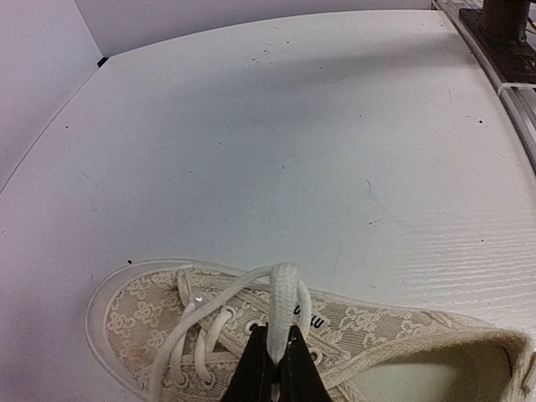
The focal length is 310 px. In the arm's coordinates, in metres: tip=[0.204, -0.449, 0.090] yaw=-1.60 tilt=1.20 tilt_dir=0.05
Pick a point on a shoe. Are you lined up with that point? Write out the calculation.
Shoe: at (376, 352)
Where the gripper would land, going straight down: (312, 368)
Error right in the image ≈ 0.033 m
Error up in the image ≈ -0.005 m, ignoring height (the point only appears above the landing spot because of the viewpoint)
Image right, in the arm's axes = (cos(yaw), sin(yaw)) = (cos(-1.60), sin(-1.60)) = (-0.029, -1.000)
Image up, in the arm's axes = (-sin(yaw), cos(yaw)) = (1.000, -0.029)
Move = error right × image right + error up × image up = 0.033 × (-0.029, -1.000) + (-0.005) × (1.000, -0.029) = (-0.006, -0.033) m
New position = tip + move = (0.204, -0.449) + (-0.006, -0.033) = (0.198, -0.482) m
Distance to move = √((-0.006)² + (-0.033)²) = 0.034 m
Lined up (within 0.02 m)? 0.034 ≥ 0.02, so no
